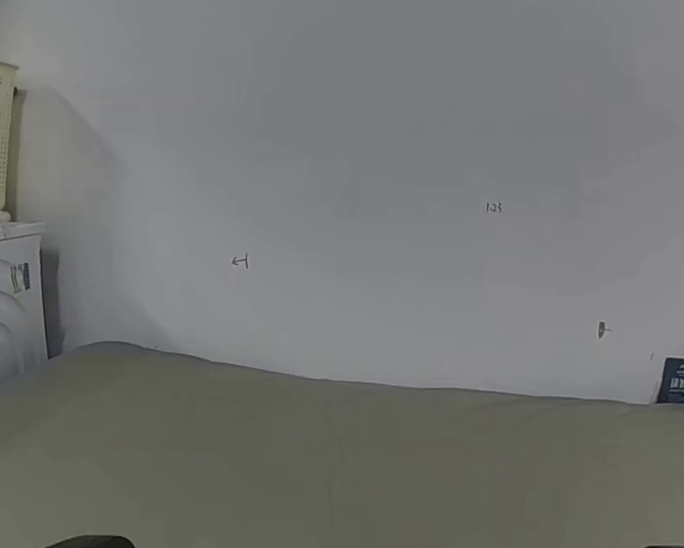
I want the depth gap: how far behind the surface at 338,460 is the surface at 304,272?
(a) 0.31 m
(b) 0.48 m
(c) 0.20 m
b
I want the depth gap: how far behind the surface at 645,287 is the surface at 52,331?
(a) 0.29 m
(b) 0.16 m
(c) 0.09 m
a
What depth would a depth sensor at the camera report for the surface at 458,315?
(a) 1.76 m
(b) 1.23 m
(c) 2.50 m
b
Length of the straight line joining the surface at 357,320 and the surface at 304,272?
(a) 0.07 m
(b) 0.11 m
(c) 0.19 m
c
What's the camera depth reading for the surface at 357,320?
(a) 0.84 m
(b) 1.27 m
b
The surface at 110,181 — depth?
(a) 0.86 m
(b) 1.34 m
b
